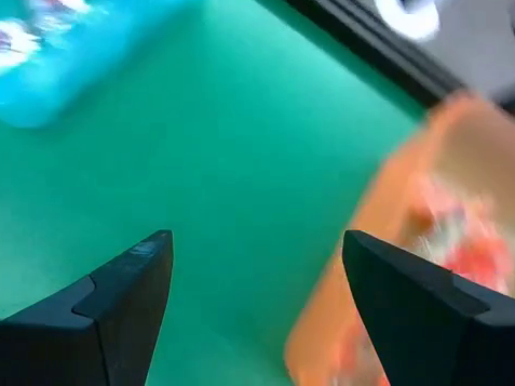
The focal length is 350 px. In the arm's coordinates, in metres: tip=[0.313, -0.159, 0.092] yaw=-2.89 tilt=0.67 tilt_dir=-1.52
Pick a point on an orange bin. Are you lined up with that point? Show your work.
Orange bin: pixel (474, 148)
Where the gripper would land if it went straight down: (224, 272)
Gap right in the picture ≈ 0.153 m
Gap up in the picture ≈ 0.075 m
Picture right, in the arm's axes = (cos(yaw), sin(yaw)) = (cos(-2.89), sin(-2.89)) = (-0.969, -0.249)
Picture up, in the arm's axes = (-sin(yaw), cos(yaw)) = (0.249, -0.969)
Move = gap right × picture right + gap up × picture up = 0.153 × (-0.969, -0.249) + 0.075 × (0.249, -0.969) = (-0.130, -0.111) m
New position = tip + move = (0.313, -0.159) + (-0.130, -0.111) = (0.183, -0.270) m
Distance to move = √((-0.130)² + (-0.111)²) = 0.171 m
Lined up (within 0.02 m)? 0.171 ≥ 0.02, so no
